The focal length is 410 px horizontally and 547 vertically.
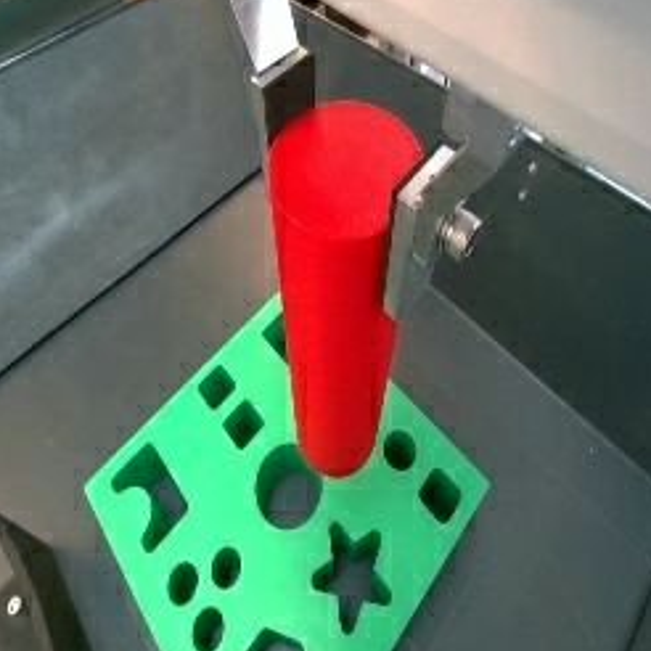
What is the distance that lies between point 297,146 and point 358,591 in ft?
0.924

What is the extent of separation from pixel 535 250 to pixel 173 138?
423 mm

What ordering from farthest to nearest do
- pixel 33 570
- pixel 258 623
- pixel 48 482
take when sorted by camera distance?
pixel 48 482 → pixel 33 570 → pixel 258 623

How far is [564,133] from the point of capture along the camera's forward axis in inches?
2.66

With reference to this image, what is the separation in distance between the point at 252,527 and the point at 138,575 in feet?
0.276

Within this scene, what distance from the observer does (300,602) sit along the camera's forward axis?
0.936 feet

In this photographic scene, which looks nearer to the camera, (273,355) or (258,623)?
(258,623)

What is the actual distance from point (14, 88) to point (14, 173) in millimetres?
65

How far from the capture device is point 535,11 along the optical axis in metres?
0.063

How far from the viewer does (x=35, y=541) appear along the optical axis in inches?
13.07

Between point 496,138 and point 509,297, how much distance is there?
33.3cm

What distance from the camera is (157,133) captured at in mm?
501

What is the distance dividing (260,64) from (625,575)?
0.393 m

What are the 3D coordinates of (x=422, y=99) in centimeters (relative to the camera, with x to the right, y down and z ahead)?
(9.1, -16.0, 38.7)

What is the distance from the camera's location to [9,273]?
0.430m

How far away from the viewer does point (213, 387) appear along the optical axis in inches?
15.06

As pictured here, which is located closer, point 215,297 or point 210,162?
point 215,297

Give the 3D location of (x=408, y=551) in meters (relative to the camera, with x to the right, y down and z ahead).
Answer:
(0.060, 0.122, 0.298)

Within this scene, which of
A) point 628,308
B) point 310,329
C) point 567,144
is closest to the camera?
point 567,144

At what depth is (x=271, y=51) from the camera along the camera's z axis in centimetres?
13.1

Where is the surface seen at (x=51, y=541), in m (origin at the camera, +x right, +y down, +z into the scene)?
(-0.238, 0.141, 0.354)

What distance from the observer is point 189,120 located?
0.519 meters

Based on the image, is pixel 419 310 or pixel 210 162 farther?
pixel 210 162
